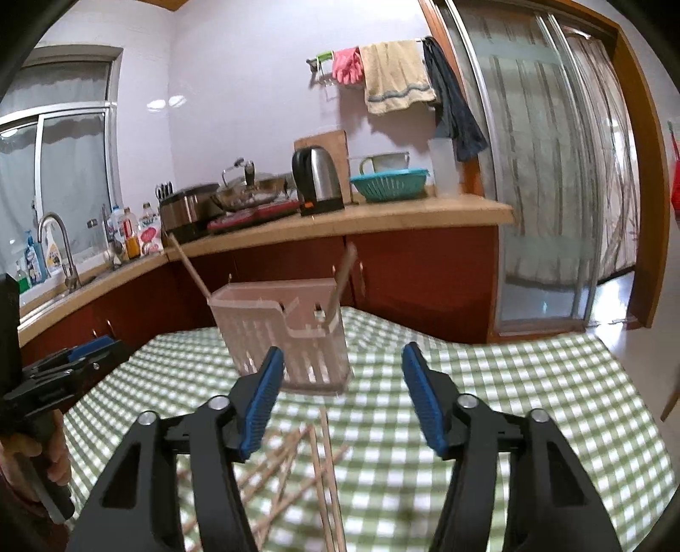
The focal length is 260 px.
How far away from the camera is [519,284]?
126.8cm

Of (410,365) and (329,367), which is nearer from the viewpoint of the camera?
(410,365)

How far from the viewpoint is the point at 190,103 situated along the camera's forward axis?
1157mm

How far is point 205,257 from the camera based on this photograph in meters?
0.798

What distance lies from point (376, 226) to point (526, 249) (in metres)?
1.131

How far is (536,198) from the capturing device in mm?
1068

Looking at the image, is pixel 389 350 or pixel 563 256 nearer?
pixel 389 350

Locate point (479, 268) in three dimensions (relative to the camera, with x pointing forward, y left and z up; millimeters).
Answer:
(567, -330, 43)

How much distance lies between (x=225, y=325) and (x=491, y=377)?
0.378 m

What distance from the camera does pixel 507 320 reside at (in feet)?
4.449

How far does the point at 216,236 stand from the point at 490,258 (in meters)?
0.879

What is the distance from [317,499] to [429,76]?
1.264 m

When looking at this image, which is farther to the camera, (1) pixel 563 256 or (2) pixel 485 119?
(1) pixel 563 256

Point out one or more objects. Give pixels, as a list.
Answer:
- glass sliding door (548, 178)

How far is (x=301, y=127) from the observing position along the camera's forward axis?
1074 millimetres

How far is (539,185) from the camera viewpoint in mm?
1037

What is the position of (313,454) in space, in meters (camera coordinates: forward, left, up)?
(0.244, 0.031, -0.185)

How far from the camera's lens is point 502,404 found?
252 millimetres
